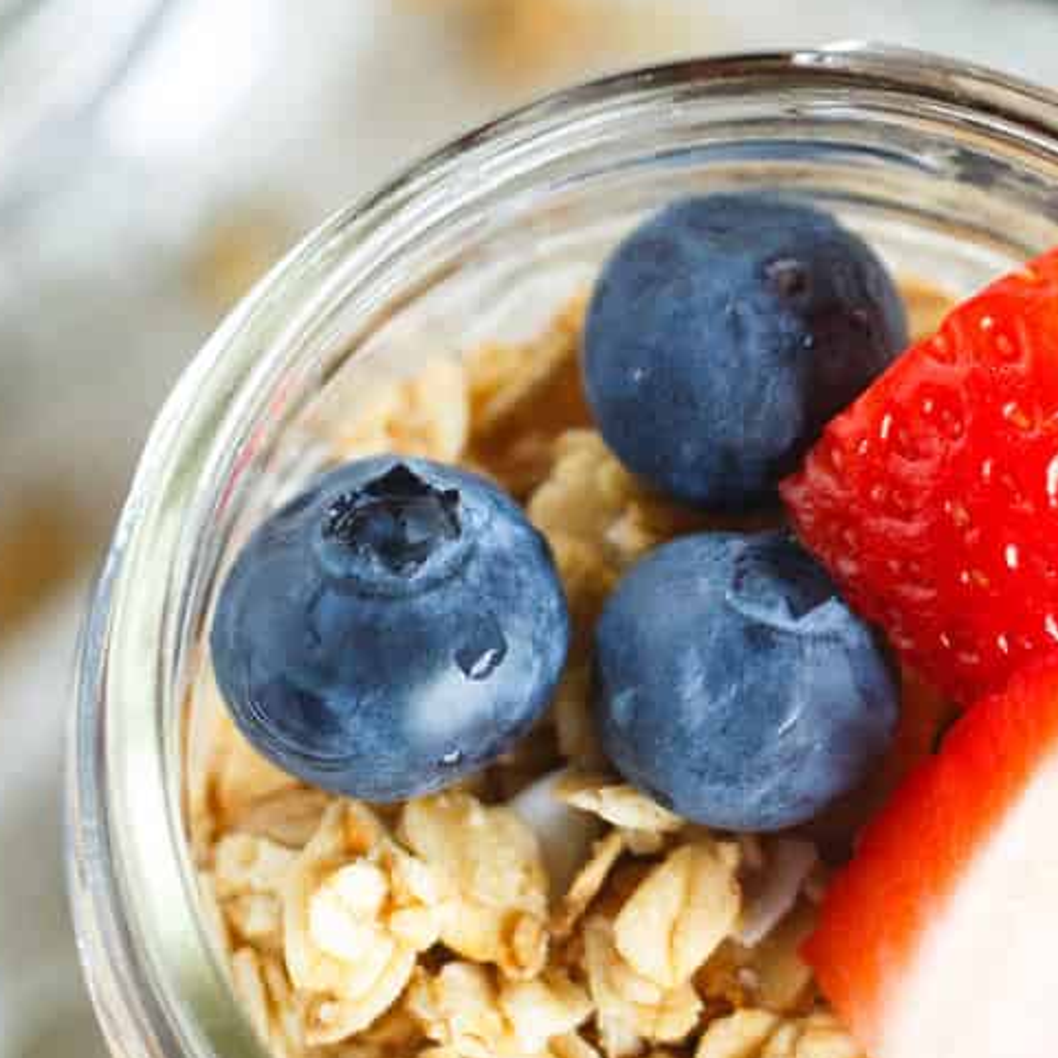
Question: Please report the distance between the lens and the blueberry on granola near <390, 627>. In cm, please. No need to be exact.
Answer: 25 centimeters

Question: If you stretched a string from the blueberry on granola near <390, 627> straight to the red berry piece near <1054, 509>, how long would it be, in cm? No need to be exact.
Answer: 3 centimeters

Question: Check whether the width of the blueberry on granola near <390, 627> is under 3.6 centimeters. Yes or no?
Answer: yes

